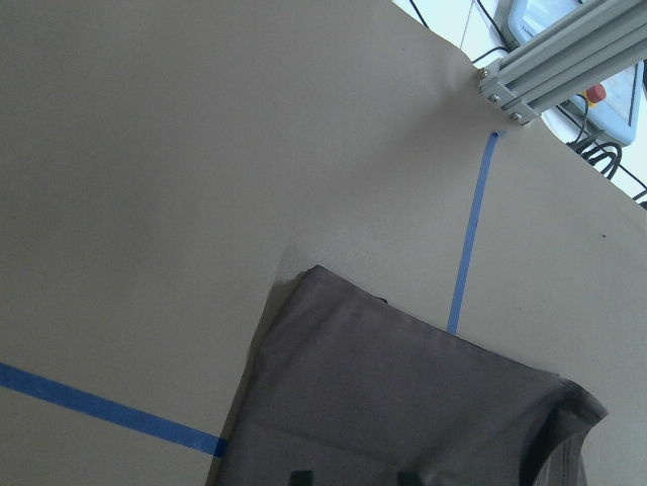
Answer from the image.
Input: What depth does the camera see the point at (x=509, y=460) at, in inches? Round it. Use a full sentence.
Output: Looking through the camera, the point at (x=509, y=460) is about 15in away.
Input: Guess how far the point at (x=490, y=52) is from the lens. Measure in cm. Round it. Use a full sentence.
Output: The camera sees the point at (x=490, y=52) at a depth of 67cm.
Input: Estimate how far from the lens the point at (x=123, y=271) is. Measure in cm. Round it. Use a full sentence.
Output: From where the picture was taken, the point at (x=123, y=271) is about 27cm away.
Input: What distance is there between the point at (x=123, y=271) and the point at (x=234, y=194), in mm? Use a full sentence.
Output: The straight-line distance between the point at (x=123, y=271) and the point at (x=234, y=194) is 87mm.
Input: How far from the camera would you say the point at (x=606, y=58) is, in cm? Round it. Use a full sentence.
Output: Measured from the camera, the point at (x=606, y=58) is 39cm away.
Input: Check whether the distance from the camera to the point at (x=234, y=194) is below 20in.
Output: Yes
